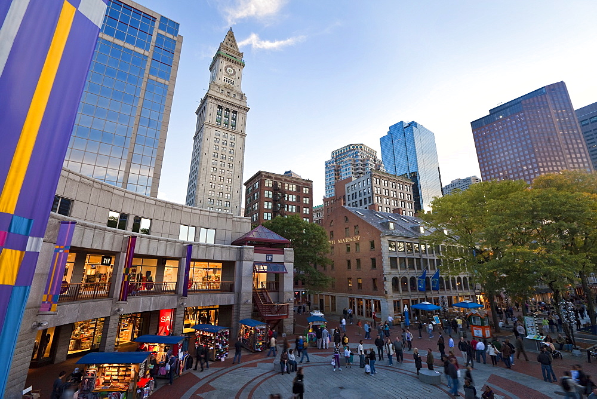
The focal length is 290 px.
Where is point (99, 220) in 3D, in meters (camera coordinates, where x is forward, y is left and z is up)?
(23.27, 16.16, -1.67)

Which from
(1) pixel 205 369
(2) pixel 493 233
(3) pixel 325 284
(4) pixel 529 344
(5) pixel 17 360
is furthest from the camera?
(3) pixel 325 284

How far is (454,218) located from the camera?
111 feet

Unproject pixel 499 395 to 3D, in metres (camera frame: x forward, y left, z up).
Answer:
(14.41, -10.13, -9.83)

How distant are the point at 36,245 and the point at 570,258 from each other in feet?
111

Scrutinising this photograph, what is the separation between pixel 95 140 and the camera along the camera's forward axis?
150ft

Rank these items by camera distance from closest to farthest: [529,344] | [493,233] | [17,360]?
[17,360]
[529,344]
[493,233]

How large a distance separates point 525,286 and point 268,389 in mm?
23761

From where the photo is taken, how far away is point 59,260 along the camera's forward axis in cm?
1520

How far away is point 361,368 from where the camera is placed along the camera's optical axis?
19.3 metres

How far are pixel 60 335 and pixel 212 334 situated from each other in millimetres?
10340

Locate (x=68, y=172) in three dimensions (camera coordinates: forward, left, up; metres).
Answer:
(20.70, 16.63, 1.92)

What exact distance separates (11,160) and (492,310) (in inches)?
1543

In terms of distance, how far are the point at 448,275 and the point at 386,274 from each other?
8085mm

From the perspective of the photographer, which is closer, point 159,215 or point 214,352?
point 214,352

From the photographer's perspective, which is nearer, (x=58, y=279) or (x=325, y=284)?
(x=58, y=279)

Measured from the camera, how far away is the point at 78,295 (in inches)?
731

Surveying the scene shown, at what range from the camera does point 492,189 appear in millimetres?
32656

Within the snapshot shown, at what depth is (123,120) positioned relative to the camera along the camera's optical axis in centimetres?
4919

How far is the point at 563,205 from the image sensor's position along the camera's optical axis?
80.4ft

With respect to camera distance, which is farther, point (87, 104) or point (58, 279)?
point (87, 104)

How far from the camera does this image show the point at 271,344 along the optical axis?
22234 mm

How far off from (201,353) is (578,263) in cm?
3141
